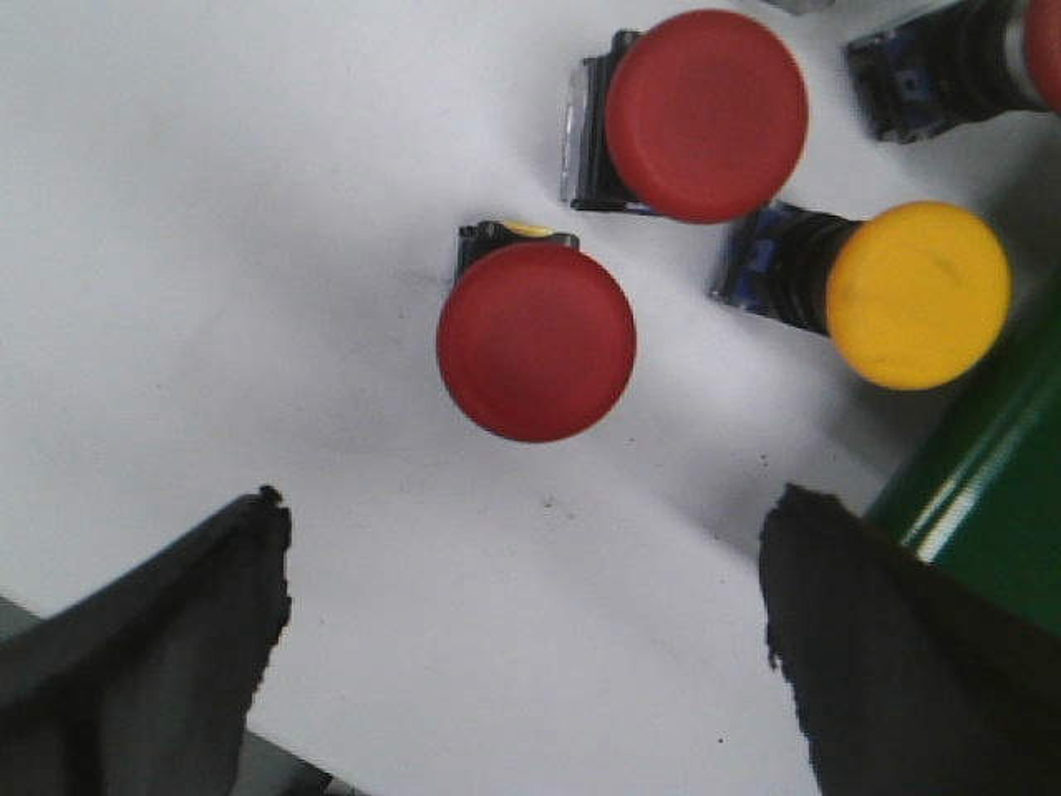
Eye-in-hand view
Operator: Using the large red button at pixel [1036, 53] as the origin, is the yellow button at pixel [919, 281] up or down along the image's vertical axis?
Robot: Down
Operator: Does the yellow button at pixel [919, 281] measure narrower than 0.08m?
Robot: Yes
